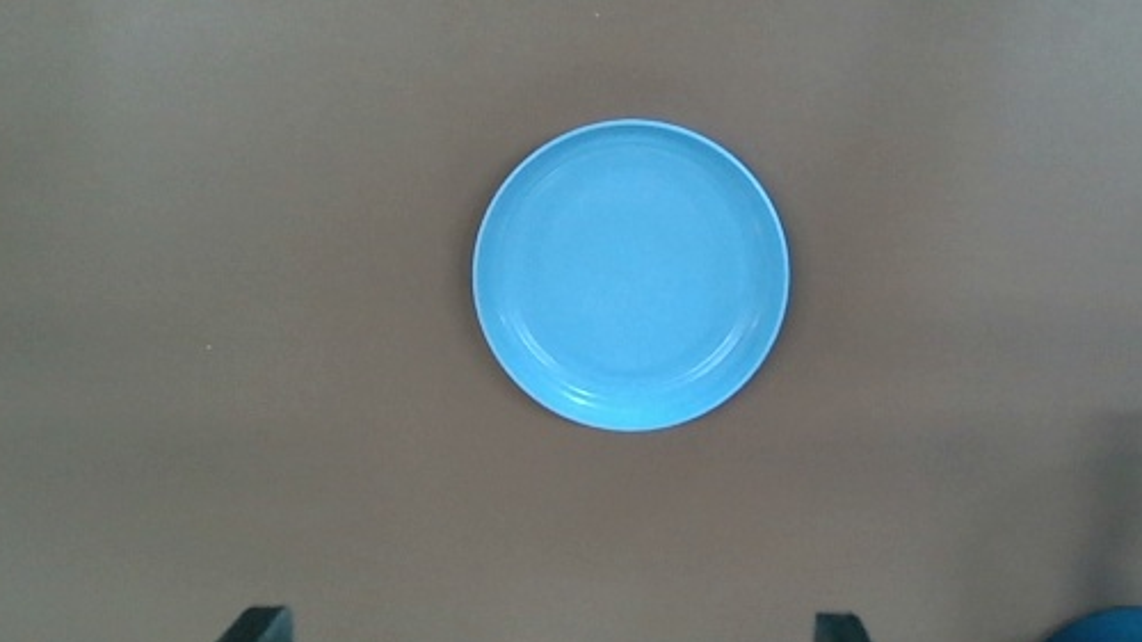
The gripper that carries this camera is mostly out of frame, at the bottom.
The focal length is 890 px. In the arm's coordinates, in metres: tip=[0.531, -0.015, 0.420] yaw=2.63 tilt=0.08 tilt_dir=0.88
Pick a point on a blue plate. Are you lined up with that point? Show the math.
Blue plate: pixel (631, 245)
Going straight down, the gripper lands at: (605, 277)
Gap right in the image ≈ 0.016 m
Gap up in the image ≈ 0.020 m
Image right, in the arm's axes = (cos(yaw), sin(yaw)) = (cos(2.63), sin(2.63)) = (-0.872, 0.490)
Image up, in the arm's axes = (-sin(yaw), cos(yaw)) = (-0.490, -0.872)
Move = gap right * image right + gap up * image up = 0.016 * (-0.872, 0.490) + 0.020 * (-0.490, -0.872) = (-0.024, -0.010) m
Goal = tip + move = (0.531, -0.015) + (-0.024, -0.010) = (0.507, -0.025) m
Length of the move = sqrt((-0.024)^2 + (-0.010)^2) = 0.026 m
Lined up (within 0.02 m)? 0.026 >= 0.02, so no
